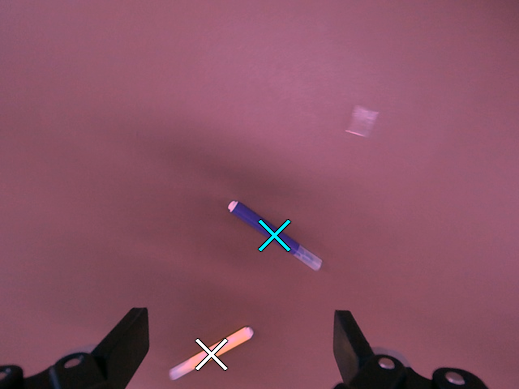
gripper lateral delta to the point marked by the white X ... left 6 cm
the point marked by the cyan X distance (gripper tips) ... 21 cm
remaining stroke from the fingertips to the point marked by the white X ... 24 cm
